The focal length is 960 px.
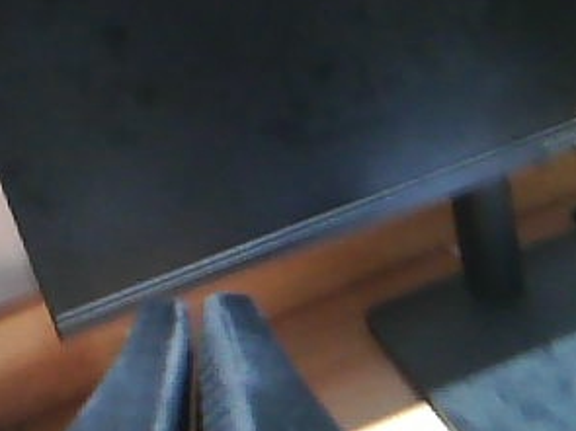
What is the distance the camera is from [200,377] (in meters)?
0.10

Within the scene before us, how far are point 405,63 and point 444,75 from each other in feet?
0.07

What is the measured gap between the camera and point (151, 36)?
426mm

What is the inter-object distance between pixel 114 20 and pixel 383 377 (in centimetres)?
29.8

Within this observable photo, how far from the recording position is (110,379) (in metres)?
0.10

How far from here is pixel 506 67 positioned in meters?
0.47

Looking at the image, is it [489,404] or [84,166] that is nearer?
[84,166]

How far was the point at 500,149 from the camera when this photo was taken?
19.37 inches

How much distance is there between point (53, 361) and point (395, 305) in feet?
0.75

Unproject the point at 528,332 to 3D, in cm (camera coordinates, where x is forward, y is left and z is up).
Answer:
(60.9, -14.3, -6.9)

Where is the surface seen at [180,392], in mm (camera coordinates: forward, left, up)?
(95, 11, -17)

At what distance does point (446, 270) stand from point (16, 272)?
0.972ft

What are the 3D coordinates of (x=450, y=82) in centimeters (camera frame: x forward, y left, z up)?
(47.0, -7.8, 6.4)

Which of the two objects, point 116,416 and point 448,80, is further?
point 448,80

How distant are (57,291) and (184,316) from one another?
0.35 m

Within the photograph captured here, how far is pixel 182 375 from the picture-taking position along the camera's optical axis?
0.322ft

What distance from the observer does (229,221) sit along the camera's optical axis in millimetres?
470

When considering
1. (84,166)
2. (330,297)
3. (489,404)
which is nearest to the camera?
(84,166)

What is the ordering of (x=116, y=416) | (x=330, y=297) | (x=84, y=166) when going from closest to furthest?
(x=116, y=416)
(x=84, y=166)
(x=330, y=297)

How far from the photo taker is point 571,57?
481mm

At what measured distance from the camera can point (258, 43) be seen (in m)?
0.44

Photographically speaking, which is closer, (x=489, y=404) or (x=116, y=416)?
(x=116, y=416)

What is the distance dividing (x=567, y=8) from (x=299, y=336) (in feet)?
0.96
